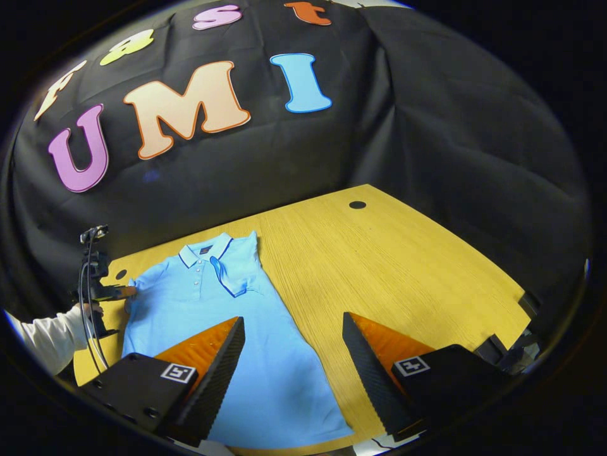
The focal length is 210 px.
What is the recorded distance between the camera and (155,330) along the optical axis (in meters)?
0.27

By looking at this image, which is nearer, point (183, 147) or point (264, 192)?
point (183, 147)

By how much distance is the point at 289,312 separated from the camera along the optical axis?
1.049 ft

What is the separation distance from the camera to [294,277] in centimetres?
39.3

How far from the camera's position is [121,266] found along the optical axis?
47.5 cm

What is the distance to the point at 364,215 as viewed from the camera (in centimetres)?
56.5

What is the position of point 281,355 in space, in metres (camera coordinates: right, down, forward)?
(-0.030, 0.216, 0.246)

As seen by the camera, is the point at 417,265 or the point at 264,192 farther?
the point at 264,192

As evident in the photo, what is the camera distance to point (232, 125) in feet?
1.66

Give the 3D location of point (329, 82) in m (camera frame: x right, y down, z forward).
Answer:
(0.103, -0.572, 0.526)

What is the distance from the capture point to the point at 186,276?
1.370 feet

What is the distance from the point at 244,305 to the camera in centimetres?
33.8

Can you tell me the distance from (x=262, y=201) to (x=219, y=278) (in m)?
0.35

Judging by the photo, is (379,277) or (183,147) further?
(183,147)

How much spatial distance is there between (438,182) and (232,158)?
28.86 inches

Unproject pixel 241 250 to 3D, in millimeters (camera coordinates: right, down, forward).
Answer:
(-152, 63, 479)

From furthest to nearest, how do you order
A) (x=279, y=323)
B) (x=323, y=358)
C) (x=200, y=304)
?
(x=200, y=304)
(x=279, y=323)
(x=323, y=358)

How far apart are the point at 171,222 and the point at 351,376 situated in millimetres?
678

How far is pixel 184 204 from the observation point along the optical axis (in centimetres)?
56.2

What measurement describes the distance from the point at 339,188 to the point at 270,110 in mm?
407

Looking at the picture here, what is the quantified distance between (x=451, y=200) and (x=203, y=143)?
875 millimetres

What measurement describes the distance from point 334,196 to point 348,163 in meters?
0.16

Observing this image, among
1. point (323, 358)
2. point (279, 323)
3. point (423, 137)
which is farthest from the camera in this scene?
point (423, 137)
